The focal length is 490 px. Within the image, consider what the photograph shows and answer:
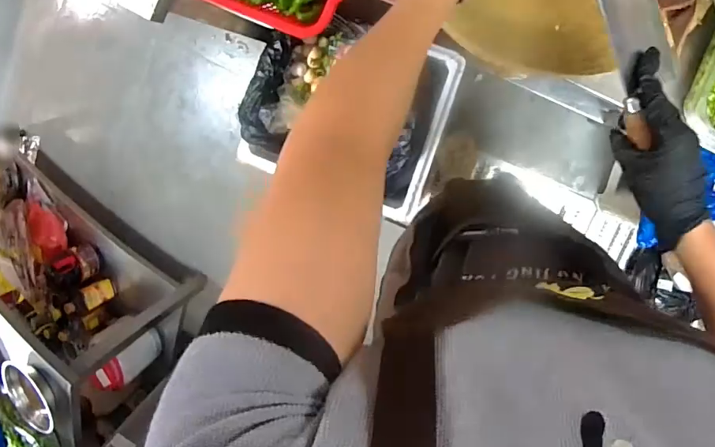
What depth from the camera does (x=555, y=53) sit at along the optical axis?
48.9cm

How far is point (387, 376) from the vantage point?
0.218 meters

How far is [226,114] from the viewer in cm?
151.2

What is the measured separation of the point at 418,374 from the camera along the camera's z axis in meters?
0.217

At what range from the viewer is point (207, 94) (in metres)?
1.540

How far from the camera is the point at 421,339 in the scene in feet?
0.779

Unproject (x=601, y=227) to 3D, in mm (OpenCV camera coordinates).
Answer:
(713, 25, 1314)

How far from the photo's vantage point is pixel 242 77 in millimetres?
1468

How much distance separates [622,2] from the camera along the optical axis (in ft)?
1.204

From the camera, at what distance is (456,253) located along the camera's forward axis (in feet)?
1.706
